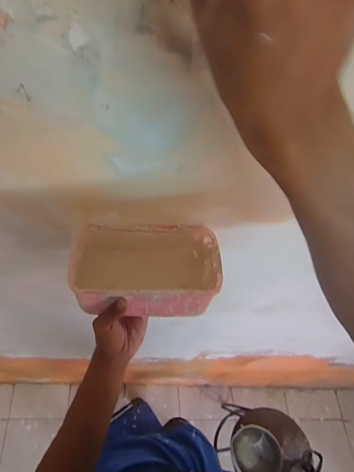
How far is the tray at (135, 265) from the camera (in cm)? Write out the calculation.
Opposite edges: (67, 269), (223, 272)
Real span ≈ 21.4 cm
Span in pixels = √((223 − 67)² + (272 − 269)²) = 156 px
Focal length ≈ 320 px
Distance = focal length × real span / span in pixels = 320 × 21.4 / 156 = 43.9 cm
